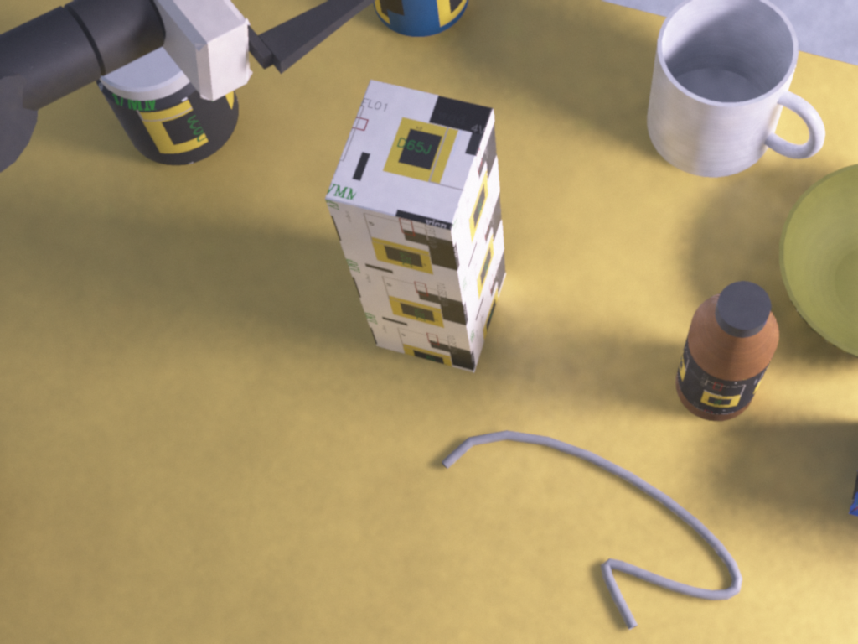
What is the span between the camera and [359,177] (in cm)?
68.9

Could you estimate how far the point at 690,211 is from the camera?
91.1cm

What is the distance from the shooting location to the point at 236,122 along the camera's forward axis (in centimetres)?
96.2

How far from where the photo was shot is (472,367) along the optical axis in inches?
34.30

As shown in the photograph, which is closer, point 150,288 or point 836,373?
point 836,373

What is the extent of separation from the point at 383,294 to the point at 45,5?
0.430 m

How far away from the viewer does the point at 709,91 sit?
94.1cm

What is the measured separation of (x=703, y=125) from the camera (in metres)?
0.858

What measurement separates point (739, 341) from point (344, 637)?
31.0cm

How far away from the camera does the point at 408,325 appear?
0.833 meters

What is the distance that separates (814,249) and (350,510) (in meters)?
0.361

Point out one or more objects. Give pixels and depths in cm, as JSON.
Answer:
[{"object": "bottle", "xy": [726, 352], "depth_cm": 75.5}]

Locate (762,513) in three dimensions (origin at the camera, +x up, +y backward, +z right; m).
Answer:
(-0.123, -0.828, 0.215)

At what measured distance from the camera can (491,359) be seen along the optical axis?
883mm

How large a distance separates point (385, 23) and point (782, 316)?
1.205ft

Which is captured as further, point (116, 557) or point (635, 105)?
point (635, 105)

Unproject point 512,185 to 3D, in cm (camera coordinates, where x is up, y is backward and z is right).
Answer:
(9.8, -93.1, 6.0)

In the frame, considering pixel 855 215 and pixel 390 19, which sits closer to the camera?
pixel 855 215
